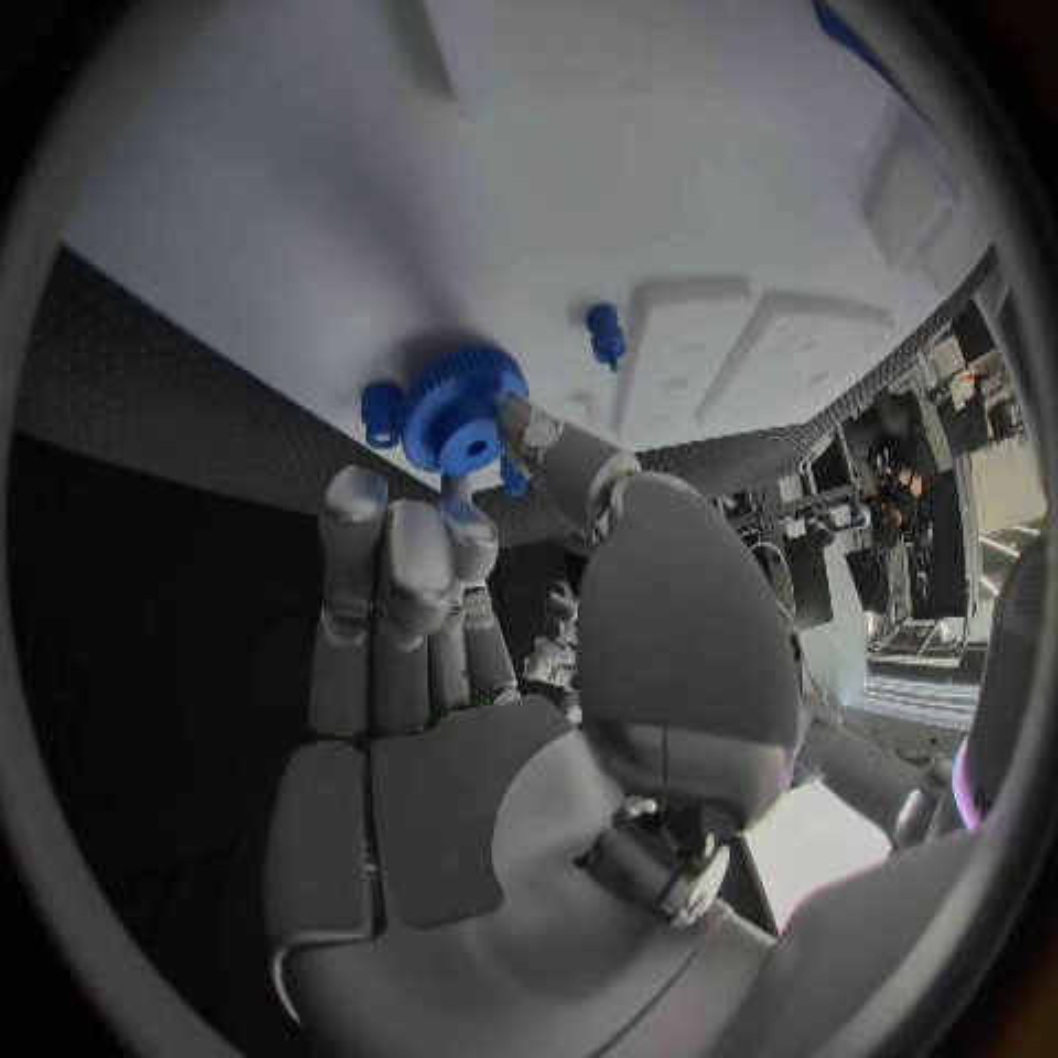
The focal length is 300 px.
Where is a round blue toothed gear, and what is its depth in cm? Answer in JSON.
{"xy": [450, 413], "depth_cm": 11.7}
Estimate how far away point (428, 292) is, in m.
0.087
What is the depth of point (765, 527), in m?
0.944
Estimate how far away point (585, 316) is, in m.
0.109
